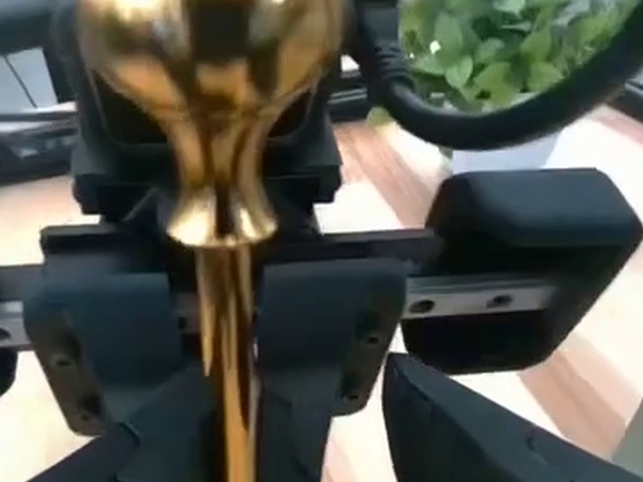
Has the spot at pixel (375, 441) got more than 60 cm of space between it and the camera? no
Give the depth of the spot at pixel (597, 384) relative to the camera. 27.4 cm
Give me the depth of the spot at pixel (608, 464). 6.7 cm
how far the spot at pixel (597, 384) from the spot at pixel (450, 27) 20.7 cm
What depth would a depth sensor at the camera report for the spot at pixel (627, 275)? 33.8 cm
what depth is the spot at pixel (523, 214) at 12.8 cm
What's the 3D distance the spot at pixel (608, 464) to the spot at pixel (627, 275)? 30.2 cm
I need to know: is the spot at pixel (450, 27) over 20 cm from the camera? yes
